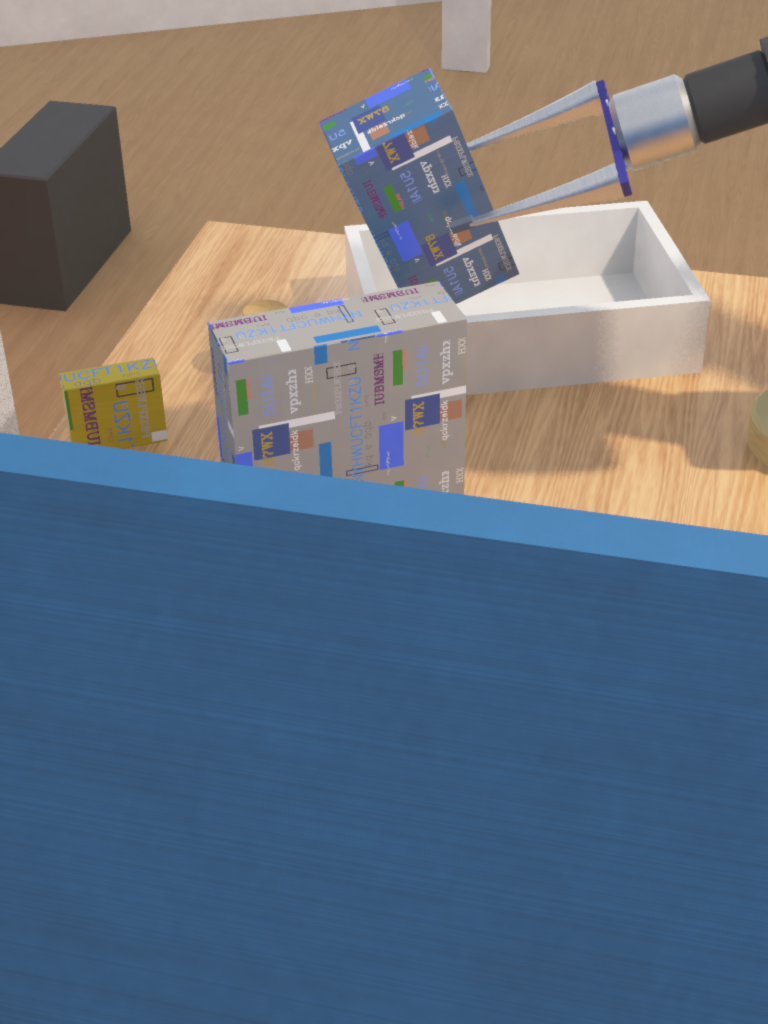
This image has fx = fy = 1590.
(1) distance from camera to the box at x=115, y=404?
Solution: The box at x=115, y=404 appears at a camera distance of 134 centimeters.
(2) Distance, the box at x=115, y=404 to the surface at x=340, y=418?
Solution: In the real scene, the box at x=115, y=404 and the surface at x=340, y=418 are separated by 29 centimeters, point to point.
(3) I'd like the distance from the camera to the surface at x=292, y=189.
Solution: The distance from the camera to the surface at x=292, y=189 is 361 centimeters.
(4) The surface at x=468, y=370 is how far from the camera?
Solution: The depth of the surface at x=468, y=370 is 141 centimeters.
